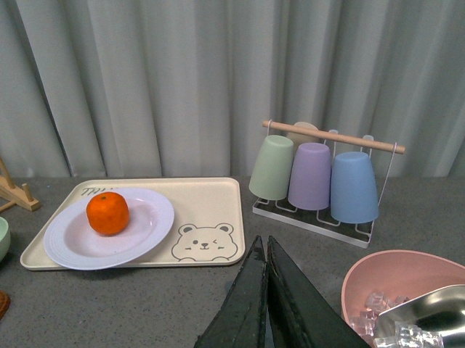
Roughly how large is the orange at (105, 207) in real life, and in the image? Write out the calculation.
Real size ≈ 7.8 cm
Edges: (101, 193), (114, 233)
Apparent size = √((114 − 101)² + (233 − 193)²) = 42 px
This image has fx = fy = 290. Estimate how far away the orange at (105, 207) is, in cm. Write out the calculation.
Depth = focal length × real size / apparent size = 290 × 7.8 / 42 = 53.9 cm
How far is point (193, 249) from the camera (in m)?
0.511
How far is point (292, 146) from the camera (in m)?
0.521
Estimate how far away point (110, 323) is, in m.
0.392
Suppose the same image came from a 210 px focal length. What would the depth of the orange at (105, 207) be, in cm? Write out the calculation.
Depth = focal length × real size / apparent size = 210 × 7.8 / 42 = 39.0 cm
